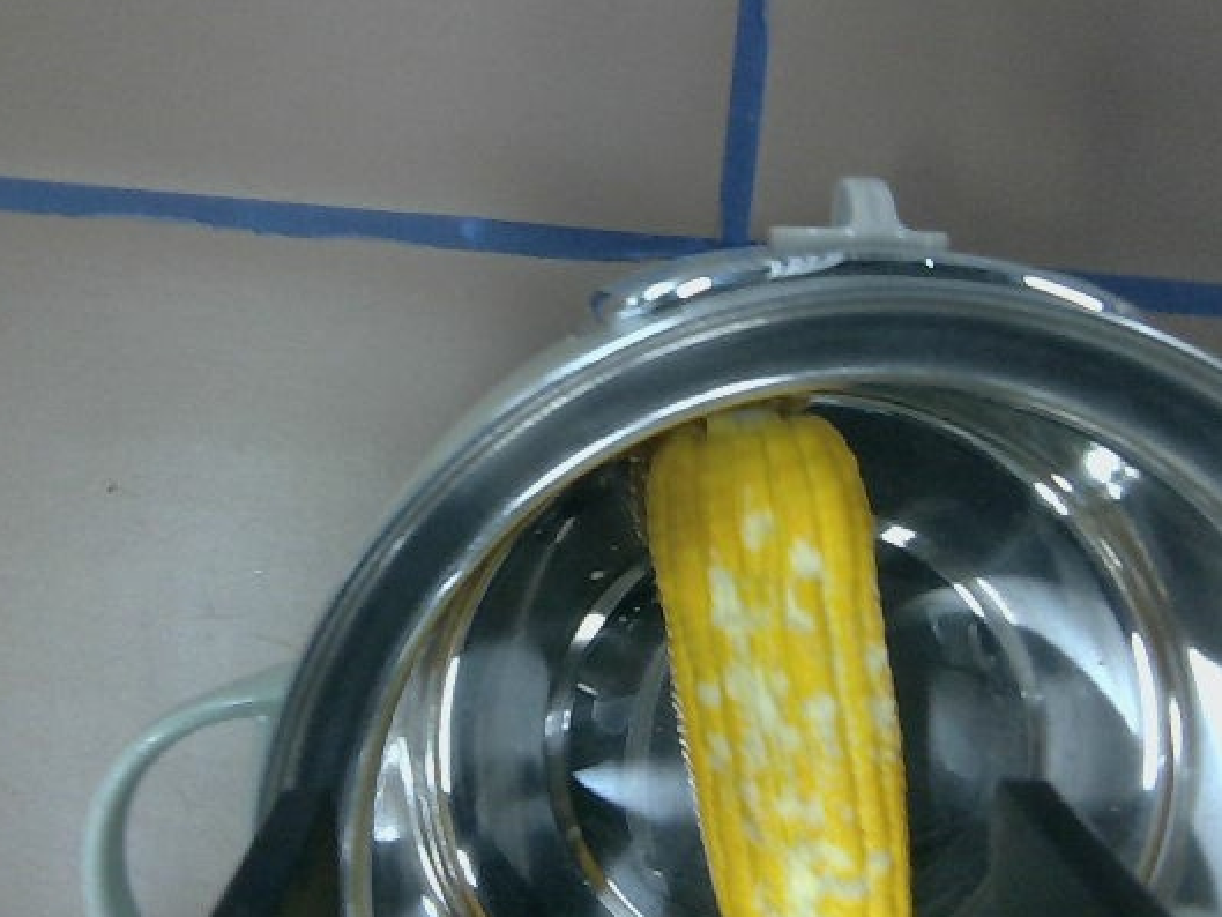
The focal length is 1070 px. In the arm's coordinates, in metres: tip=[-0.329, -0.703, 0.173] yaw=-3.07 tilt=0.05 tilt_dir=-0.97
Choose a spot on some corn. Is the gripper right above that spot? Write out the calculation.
Corn: at (758, 509)
Spot straight below the gripper: (630, 607)
Gap right in the image ≈ 0.028 m
Gap up in the image ≈ 0.034 m
Image right, in the arm's axes = (cos(yaw), sin(yaw)) = (cos(-3.07), sin(-3.07)) = (-0.997, -0.072)
Image up, in the arm's axes = (-sin(yaw), cos(yaw)) = (0.072, -0.997)
Move = gap right × image right + gap up × image up = 0.028 × (-0.997, -0.072) + 0.034 × (0.072, -0.997) = (-0.025, -0.036) m
Goal = tip + move = (-0.329, -0.703) + (-0.025, -0.036) = (-0.354, -0.739) m
Distance to move = √((-0.025)² + (-0.036)²) = 0.044 m
Lined up (within 0.02 m)? 0.044 ≥ 0.02, so no
